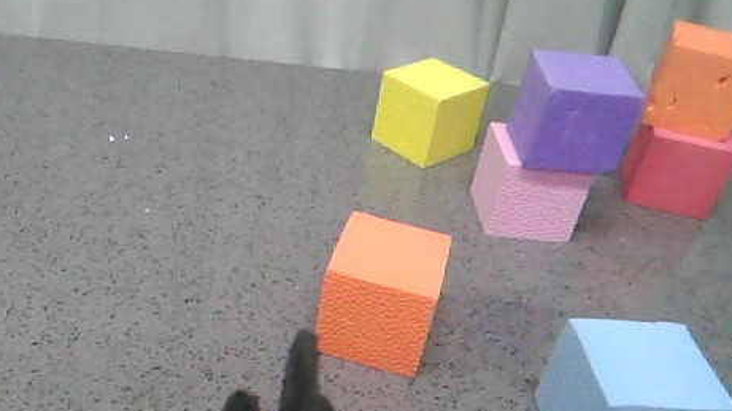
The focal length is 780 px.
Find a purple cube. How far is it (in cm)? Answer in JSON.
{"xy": [577, 113], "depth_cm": 48.4}
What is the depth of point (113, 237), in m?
0.506
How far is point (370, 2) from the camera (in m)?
0.725
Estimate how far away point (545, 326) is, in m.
0.479
